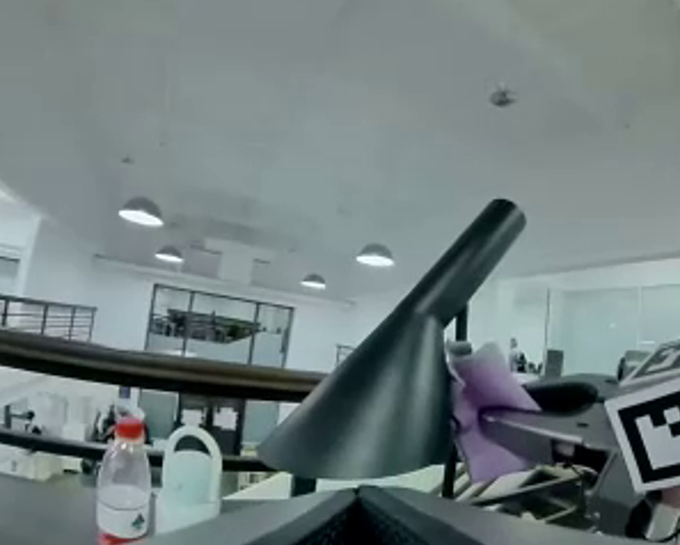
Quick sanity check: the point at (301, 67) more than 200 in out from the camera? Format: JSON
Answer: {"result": false}
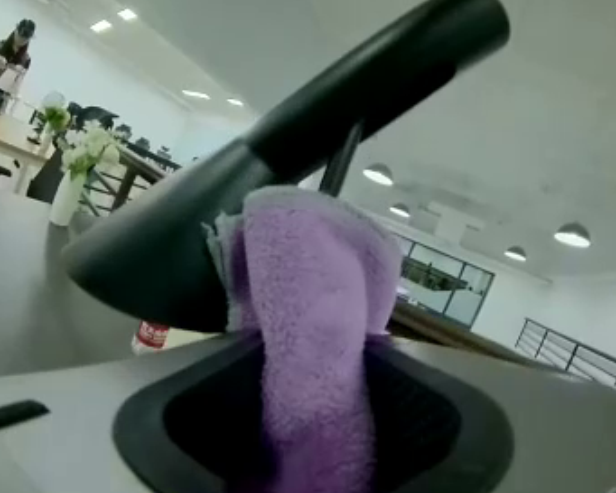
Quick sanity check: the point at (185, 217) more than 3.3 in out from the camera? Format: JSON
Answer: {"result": true}
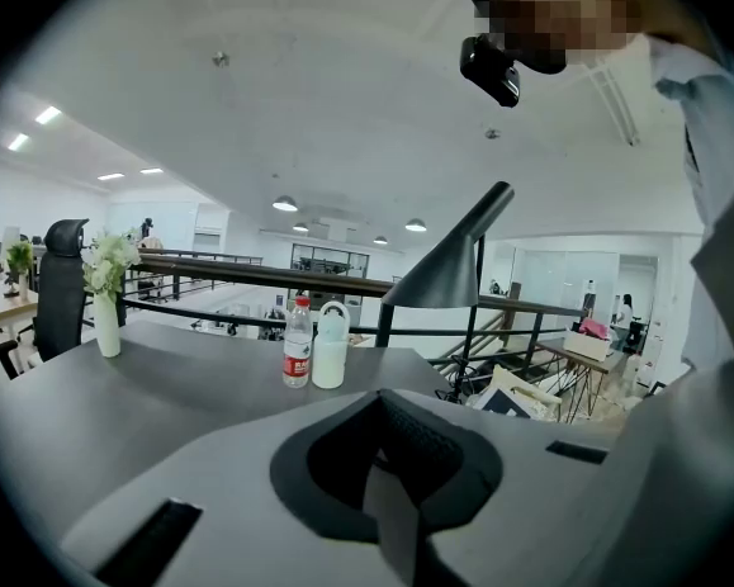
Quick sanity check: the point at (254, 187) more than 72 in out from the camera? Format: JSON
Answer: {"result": true}
